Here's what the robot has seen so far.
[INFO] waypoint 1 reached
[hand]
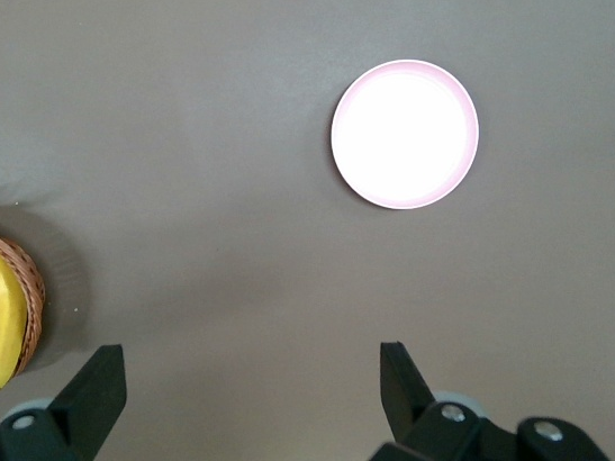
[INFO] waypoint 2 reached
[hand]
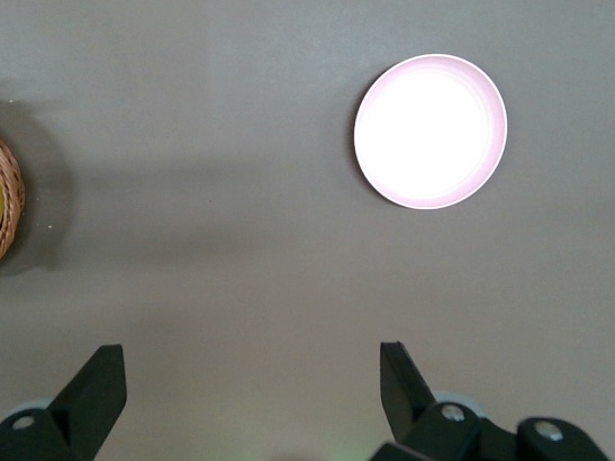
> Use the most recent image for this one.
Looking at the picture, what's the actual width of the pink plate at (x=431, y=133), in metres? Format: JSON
{"result_m": 0.202}
